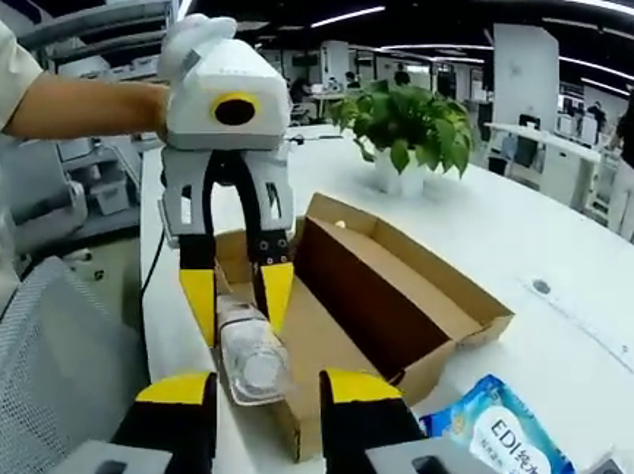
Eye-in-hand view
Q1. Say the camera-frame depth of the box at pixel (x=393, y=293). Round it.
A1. It's 31 cm away.

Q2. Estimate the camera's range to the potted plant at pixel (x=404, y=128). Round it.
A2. Looks like 66 cm.

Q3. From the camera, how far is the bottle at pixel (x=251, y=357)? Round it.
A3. 12 cm.

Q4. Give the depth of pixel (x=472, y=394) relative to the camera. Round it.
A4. About 24 cm from the camera.

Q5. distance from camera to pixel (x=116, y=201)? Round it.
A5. It's about 210 cm away.

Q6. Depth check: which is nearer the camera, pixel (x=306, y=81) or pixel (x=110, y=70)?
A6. Pixel (x=110, y=70), by the look of it.

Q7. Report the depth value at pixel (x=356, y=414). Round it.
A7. It's 7 cm away.

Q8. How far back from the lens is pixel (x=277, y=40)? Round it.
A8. That's 560 cm.

